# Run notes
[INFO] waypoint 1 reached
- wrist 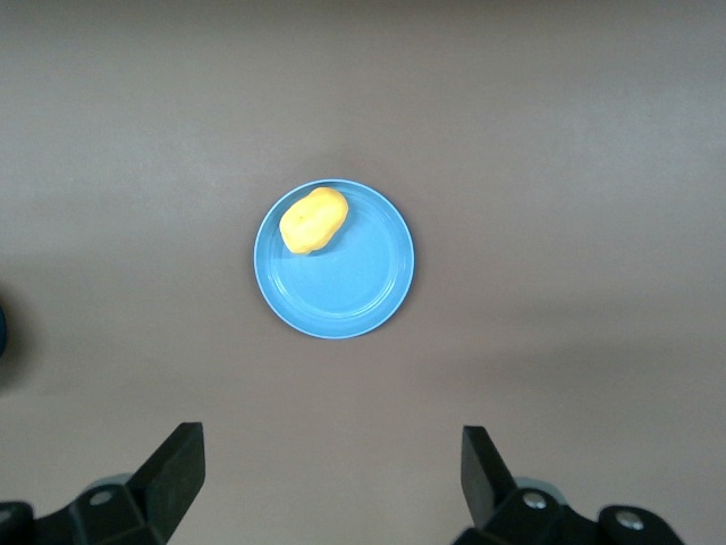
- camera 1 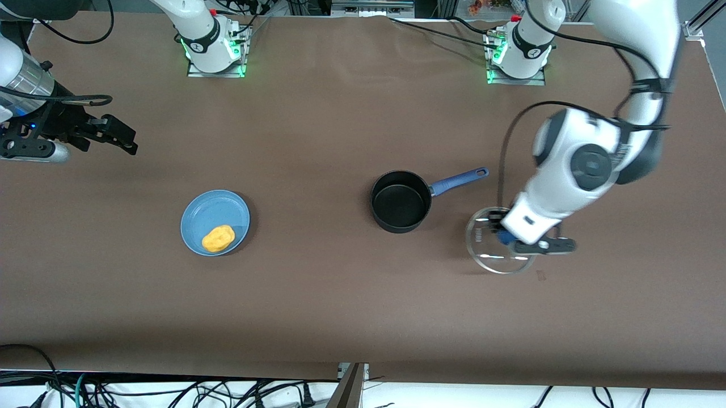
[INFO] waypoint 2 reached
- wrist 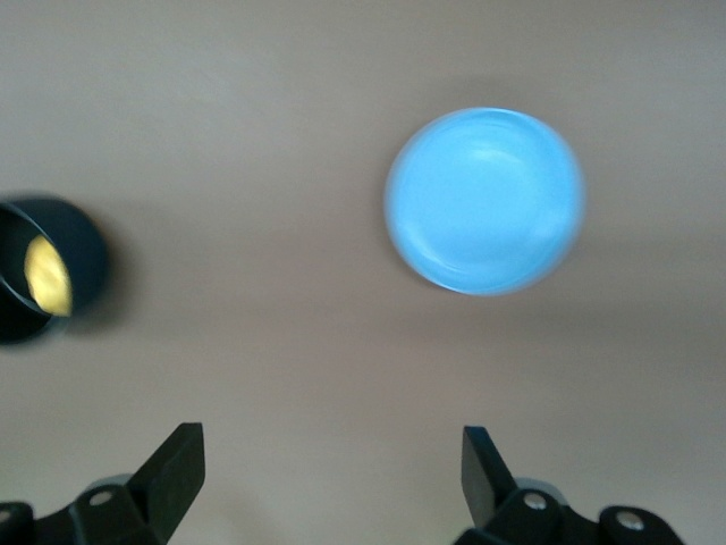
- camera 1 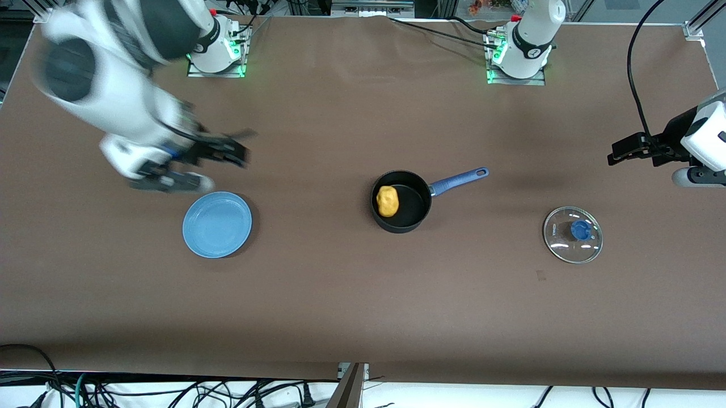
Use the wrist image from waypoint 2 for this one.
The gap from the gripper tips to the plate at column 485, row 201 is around 0.382 metres.
